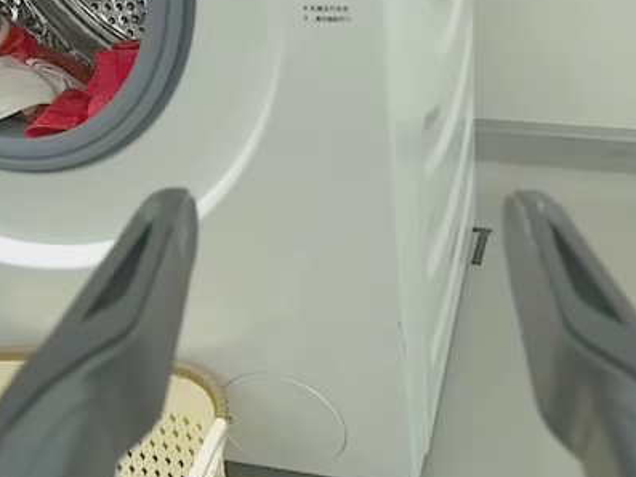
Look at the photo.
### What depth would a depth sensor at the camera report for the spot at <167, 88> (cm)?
51.8 centimeters, roughly.

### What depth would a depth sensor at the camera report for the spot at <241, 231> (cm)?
54.3 centimeters, roughly.

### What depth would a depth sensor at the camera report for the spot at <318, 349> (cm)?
58.6 centimeters, roughly.

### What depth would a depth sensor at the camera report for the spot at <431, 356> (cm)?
67.7 centimeters, roughly.

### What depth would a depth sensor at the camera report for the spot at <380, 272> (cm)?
53.3 centimeters, roughly.

